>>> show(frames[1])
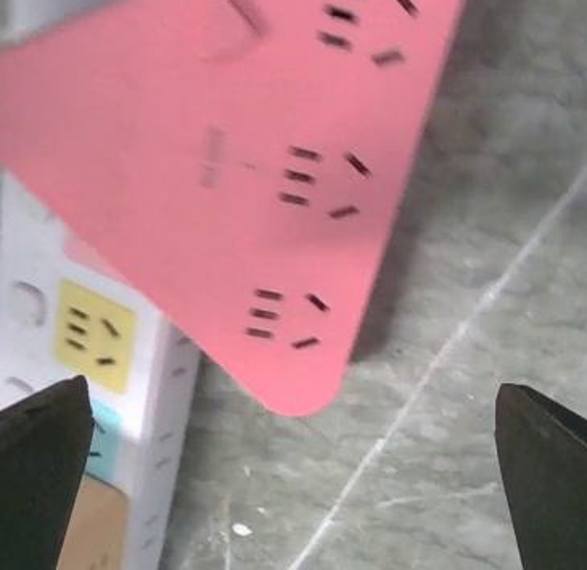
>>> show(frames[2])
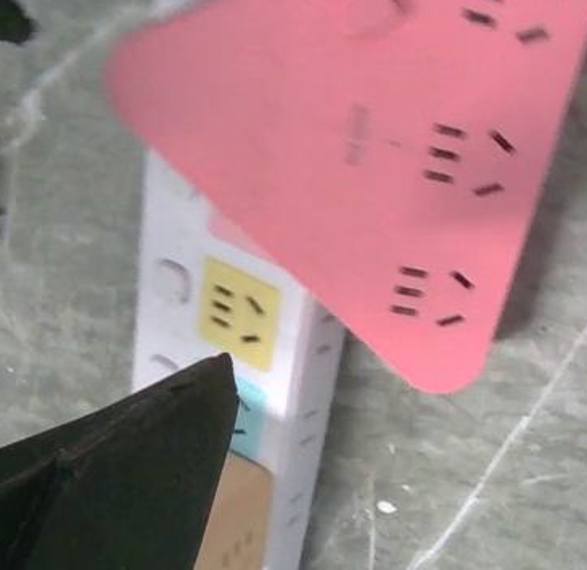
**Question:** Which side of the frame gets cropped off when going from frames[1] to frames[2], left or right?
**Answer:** Right

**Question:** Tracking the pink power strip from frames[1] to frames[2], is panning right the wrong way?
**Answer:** No

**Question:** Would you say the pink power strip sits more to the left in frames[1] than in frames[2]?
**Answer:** Yes

